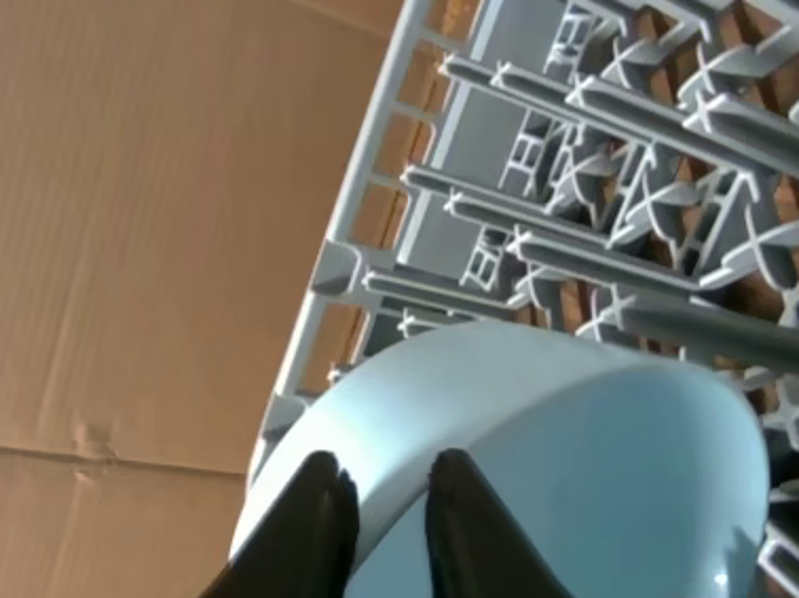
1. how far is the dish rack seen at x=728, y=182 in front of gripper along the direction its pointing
About 0.18m, forward only.
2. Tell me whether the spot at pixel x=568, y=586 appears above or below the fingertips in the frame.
In the frame, the spot at pixel x=568, y=586 is below the fingertips.
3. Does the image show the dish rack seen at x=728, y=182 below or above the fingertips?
The dish rack seen at x=728, y=182 appears above the fingertips in the image.
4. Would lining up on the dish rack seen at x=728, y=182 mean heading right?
Yes
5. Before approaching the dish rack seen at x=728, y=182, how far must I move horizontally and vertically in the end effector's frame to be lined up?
The gripper should go 0.14m right and 0.02m down.
